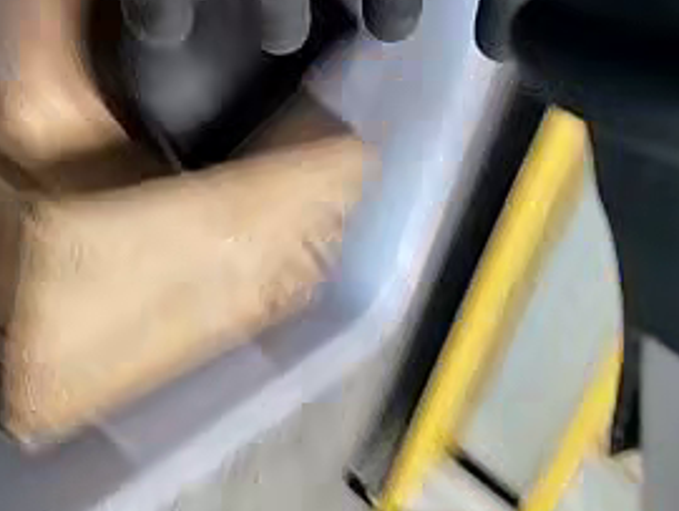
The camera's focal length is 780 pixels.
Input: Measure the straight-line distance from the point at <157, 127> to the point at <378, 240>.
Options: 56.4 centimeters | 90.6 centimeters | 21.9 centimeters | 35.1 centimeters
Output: 21.9 centimeters
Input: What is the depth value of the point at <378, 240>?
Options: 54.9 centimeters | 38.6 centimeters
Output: 54.9 centimeters
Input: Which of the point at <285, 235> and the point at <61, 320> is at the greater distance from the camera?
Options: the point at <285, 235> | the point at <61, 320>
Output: the point at <285, 235>
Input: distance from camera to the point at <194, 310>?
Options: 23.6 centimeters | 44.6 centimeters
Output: 44.6 centimeters
